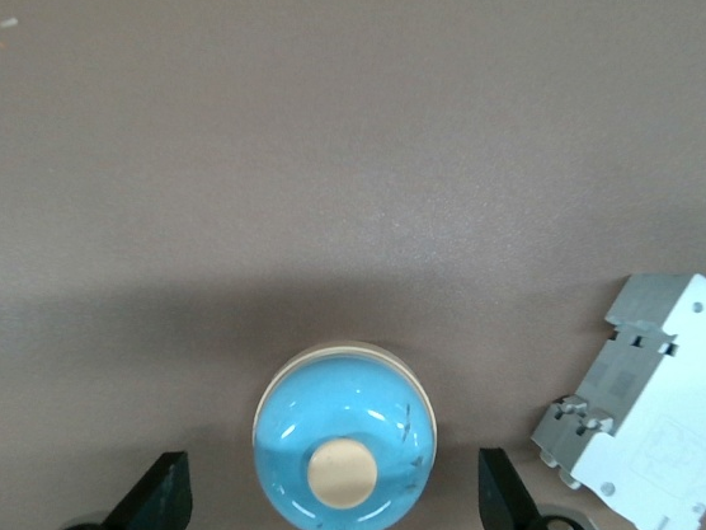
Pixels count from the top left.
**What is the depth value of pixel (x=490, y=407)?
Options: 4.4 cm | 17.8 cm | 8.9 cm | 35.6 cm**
17.8 cm

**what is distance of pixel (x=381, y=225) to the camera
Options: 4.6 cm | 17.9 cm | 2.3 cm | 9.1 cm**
17.9 cm

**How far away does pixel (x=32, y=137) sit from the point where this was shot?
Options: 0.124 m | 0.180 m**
0.180 m

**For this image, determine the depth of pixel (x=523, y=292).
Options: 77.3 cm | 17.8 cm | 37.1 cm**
17.8 cm

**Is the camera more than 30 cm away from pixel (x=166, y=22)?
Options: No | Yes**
No

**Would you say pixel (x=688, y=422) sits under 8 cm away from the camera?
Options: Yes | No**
No

